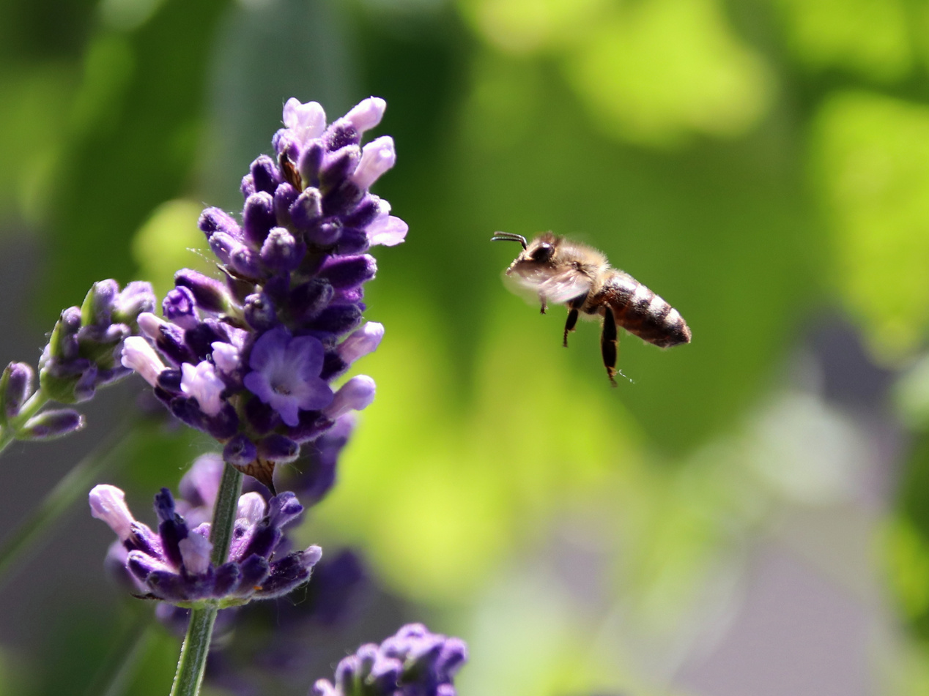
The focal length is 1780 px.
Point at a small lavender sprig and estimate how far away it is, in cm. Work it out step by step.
Pixel: (277, 296)
Endpoints: (223, 453), (365, 101)
Size in pixels = √((365 − 223)² + (453 − 101)²) = 380 px
Actual size ≈ 2.4 cm
Depth = focal length × actual size / size in pixels = 1780 × 2.4 / 380 = 11.2 cm
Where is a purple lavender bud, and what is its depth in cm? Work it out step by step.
Pixel: (192, 549)
Endpoints: (92, 511), (314, 565)
Size in pixels = √((314 − 92)² + (565 − 511)²) = 228 px
Actual size ≈ 1.5 cm
Depth = focal length × actual size / size in pixels = 1780 × 1.5 / 228 = 11.7 cm
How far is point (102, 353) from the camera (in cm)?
12.1
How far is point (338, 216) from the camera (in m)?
0.113
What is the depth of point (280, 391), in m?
0.109
